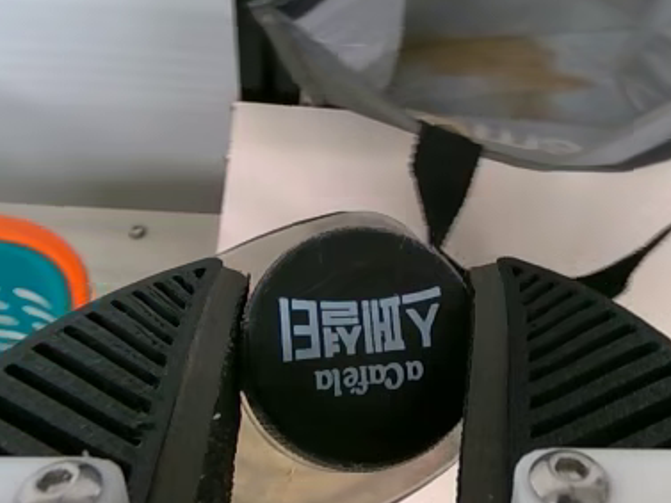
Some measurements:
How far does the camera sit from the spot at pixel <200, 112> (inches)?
29.7
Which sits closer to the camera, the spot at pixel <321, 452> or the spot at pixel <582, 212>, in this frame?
spot at pixel <321, 452>
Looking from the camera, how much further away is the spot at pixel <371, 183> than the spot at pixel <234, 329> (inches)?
13.2
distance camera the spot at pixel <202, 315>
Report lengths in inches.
4.3
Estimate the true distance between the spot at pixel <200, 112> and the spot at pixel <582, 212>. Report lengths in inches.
17.8
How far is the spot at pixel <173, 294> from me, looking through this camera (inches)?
4.5
